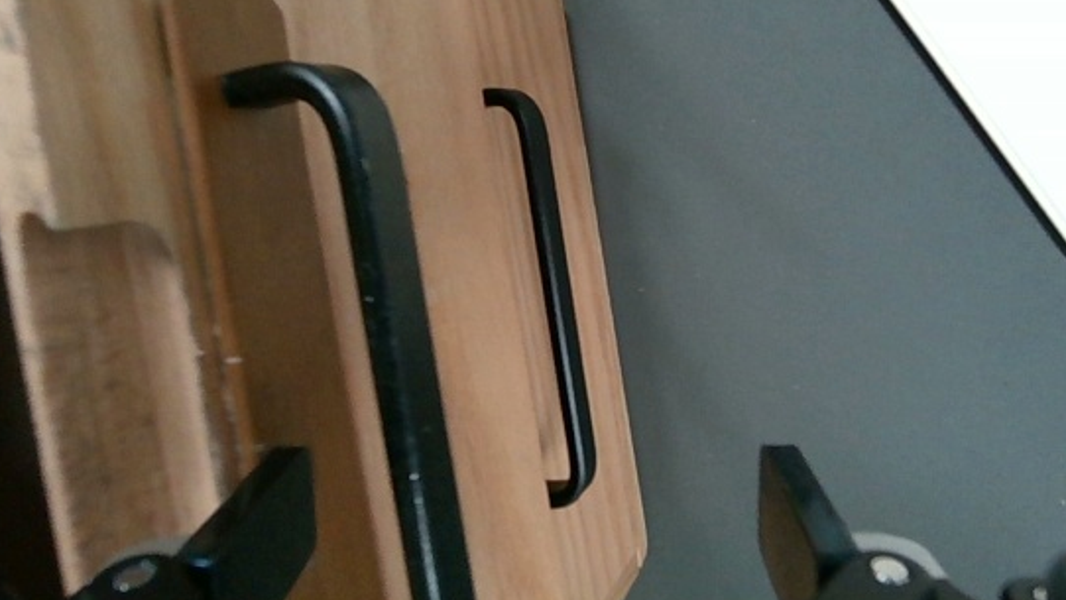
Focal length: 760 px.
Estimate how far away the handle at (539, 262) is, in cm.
29.6
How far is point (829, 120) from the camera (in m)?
0.370
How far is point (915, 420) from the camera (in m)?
0.374
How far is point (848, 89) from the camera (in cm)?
36.5
